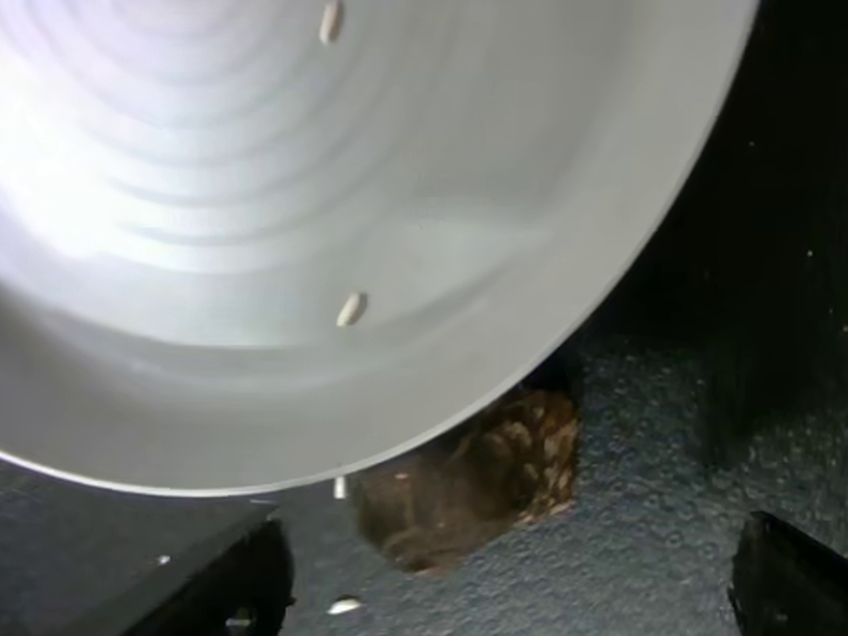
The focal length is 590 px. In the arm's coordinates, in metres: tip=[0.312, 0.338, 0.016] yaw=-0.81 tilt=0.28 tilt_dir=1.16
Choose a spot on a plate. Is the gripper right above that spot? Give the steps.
Plate: at (301, 215)
Where the gripper would land: (510, 538)
Gap right in the image ~ -0.041 m
Gap up in the image ~ 0.051 m
Image right, in the arm's axes = (cos(yaw), sin(yaw)) = (cos(-0.81), sin(-0.81)) = (0.689, -0.724)
Image up, in the arm's axes = (-sin(yaw), cos(yaw)) = (0.724, 0.689)
Move = gap right * image right + gap up * image up = -0.041 * (0.689, -0.724) + 0.051 * (0.724, 0.689) = (0.009, 0.065) m
Goal = tip + move = (0.312, 0.338) + (0.009, 0.065) = (0.321, 0.403) m
Length of the move = sqrt(0.009**2 + 0.065**2) = 0.066 m
Lined up (within 0.02 m)? 0.066 >= 0.02, so no
